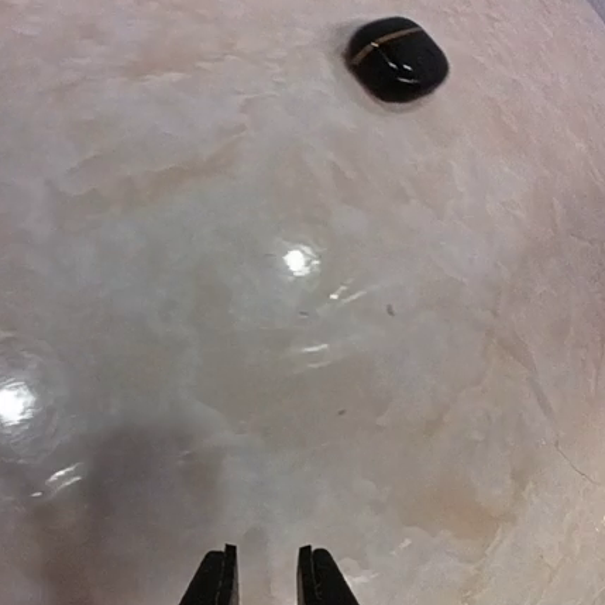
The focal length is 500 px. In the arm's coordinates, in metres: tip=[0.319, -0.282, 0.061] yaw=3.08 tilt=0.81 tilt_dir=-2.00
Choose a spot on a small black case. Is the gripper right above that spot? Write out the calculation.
Small black case: pixel (392, 57)
Going straight down, the gripper lands at: (204, 537)
Error right in the picture: about 0.077 m
Error up in the picture: about 0.194 m
Picture right, in the arm's axes = (cos(yaw), sin(yaw)) = (cos(3.08), sin(3.08)) = (-0.998, 0.062)
Picture up, in the arm's axes = (-sin(yaw), cos(yaw)) = (-0.062, -0.998)
Move = error right * picture right + error up * picture up = 0.077 * (-0.998, 0.062) + 0.194 * (-0.062, -0.998) = (-0.089, -0.189) m
Goal = tip + move = (0.319, -0.282) + (-0.089, -0.189) = (0.230, -0.471) m
Length of the move = sqrt((-0.089)^2 + (-0.189)^2) = 0.209 m
Lined up (within 0.02 m)? 0.209 >= 0.02, so no
